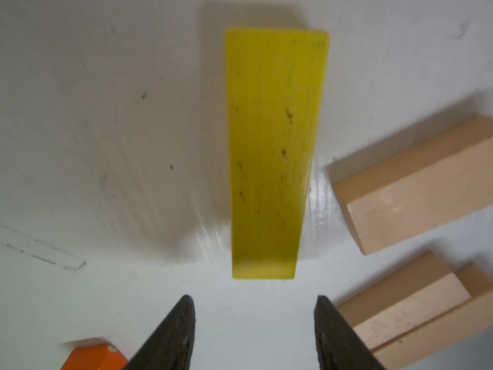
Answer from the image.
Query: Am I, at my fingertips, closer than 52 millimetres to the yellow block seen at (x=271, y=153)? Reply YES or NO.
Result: NO
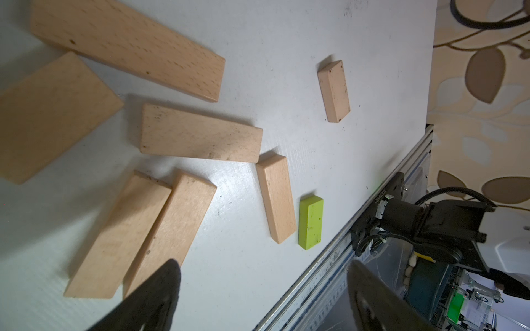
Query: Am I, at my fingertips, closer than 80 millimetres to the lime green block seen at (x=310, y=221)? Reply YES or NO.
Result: NO
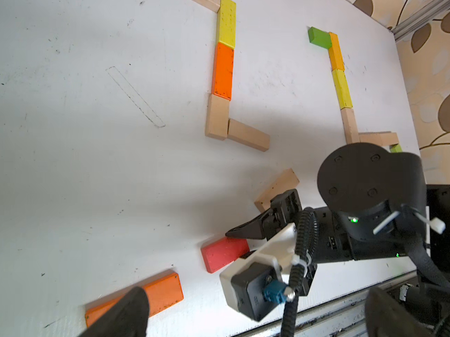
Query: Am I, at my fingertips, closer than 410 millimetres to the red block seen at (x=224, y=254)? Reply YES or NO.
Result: YES
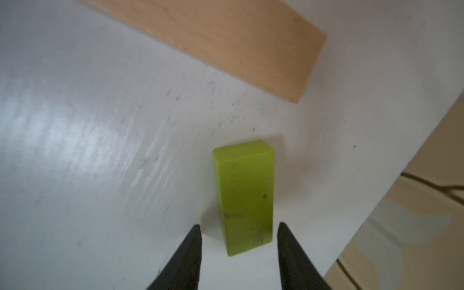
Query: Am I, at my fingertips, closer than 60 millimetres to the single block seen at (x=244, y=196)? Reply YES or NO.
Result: YES
